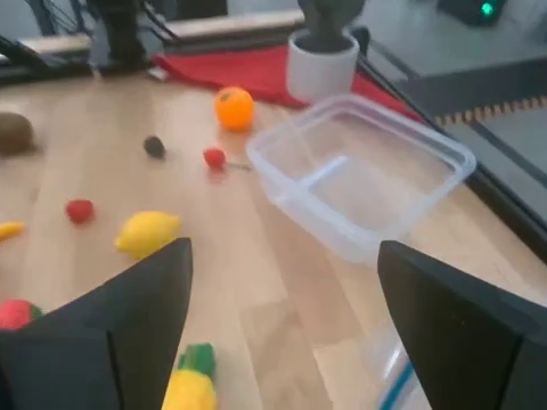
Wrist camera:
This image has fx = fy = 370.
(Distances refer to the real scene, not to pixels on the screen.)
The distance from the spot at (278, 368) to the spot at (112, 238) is 207 mm.
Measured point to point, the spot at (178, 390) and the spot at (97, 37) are 639 mm apart.
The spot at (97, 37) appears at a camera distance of 640 mm.
